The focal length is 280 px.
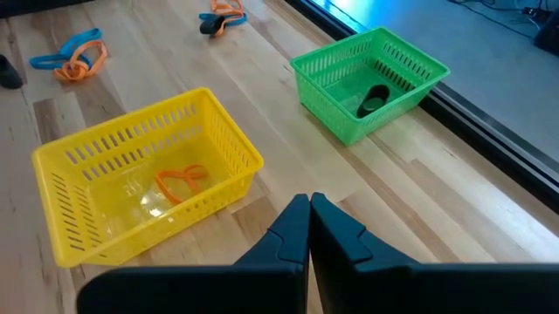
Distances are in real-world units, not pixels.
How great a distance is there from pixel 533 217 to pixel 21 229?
47.6cm

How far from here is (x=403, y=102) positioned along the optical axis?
30.4 cm

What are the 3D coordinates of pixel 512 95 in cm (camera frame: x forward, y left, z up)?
(175.5, -141.9, 38.5)

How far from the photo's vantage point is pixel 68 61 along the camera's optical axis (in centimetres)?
35.4

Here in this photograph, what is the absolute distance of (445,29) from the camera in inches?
85.96

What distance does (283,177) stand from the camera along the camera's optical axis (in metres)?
0.29

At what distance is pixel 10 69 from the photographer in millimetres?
339

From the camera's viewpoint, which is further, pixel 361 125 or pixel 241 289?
pixel 361 125

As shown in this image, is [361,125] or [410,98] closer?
[361,125]

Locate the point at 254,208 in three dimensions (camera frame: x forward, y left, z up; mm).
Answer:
(268, 29, -49)

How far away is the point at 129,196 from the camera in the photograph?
26.4 centimetres

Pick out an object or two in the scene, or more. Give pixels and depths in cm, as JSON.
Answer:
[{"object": "yellow basket", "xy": [140, 195], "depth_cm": 26.5}]

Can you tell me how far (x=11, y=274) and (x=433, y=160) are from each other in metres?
0.40

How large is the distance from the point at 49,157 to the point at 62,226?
69 mm

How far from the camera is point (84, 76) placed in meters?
0.35

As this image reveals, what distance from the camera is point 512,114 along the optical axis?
165.2 cm

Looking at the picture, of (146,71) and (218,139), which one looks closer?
(218,139)

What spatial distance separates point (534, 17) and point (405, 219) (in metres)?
3.04
